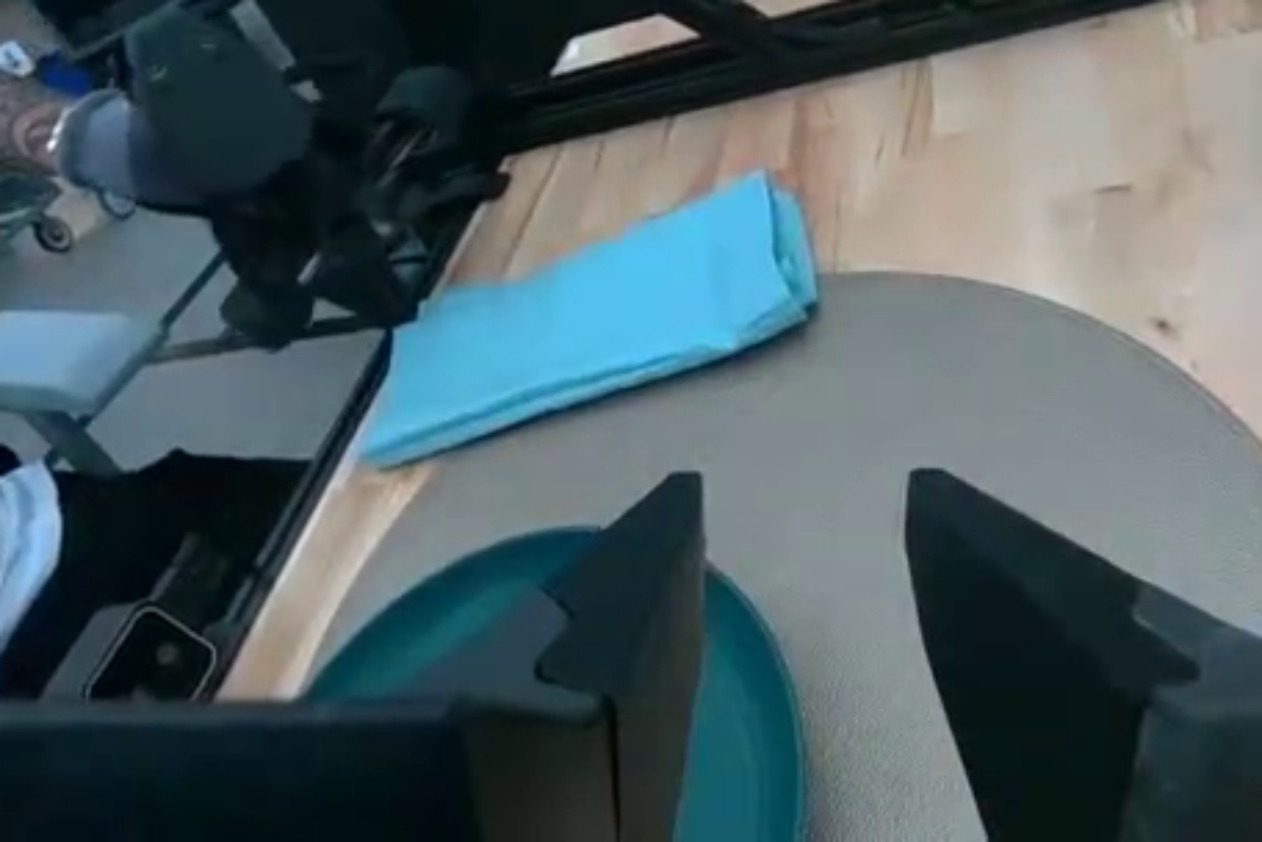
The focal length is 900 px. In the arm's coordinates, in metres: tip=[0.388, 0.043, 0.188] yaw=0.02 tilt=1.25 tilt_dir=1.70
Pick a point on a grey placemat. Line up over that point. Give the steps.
Grey placemat: at (942, 372)
Spot straight below the gripper: below the image
Error right in the image ≈ 0.030 m
Error up in the image ≈ 0.213 m
Image right, in the arm's axes = (cos(yaw), sin(yaw)) = (cos(0.02), sin(0.02)) = (1.000, 0.020)
Image up, in the arm's axes = (-sin(yaw), cos(yaw)) = (-0.020, 1.000)
Move = error right × image right + error up × image up = 0.030 × (1.000, 0.020) + 0.213 × (-0.020, 1.000) = (0.026, 0.214) m
Target = tip + move = (0.388, 0.043) + (0.026, 0.214) = (0.414, 0.257) m
Distance to move = √(0.026² + 0.214²) = 0.216 m
Lined up before the move (within 0.02 m)? 0.216 ≥ 0.02, so no
